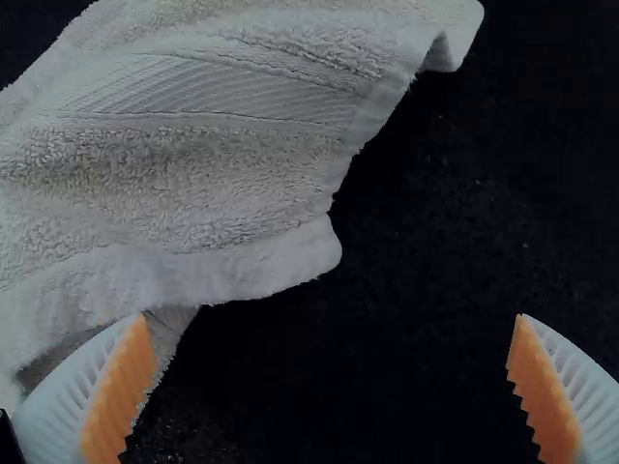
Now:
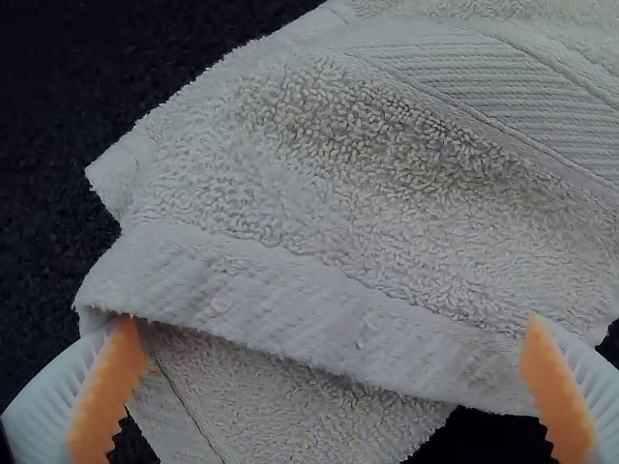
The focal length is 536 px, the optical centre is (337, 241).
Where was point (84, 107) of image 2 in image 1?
out of view
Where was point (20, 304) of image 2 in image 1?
out of view
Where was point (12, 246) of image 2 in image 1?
out of view
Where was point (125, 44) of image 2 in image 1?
out of view
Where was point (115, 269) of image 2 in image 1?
moved
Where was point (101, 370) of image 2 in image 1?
on the gripper
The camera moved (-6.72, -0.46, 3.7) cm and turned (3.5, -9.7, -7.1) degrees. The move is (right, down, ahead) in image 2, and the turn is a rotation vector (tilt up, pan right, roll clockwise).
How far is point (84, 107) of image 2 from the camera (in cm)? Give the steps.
Same point in image 1: out of view, so can't triangulate
Depth by eye ≈ 16.0 cm
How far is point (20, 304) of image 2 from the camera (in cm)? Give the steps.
Same point in image 1: out of view, so can't triangulate
Depth by eye ≈ 14.8 cm
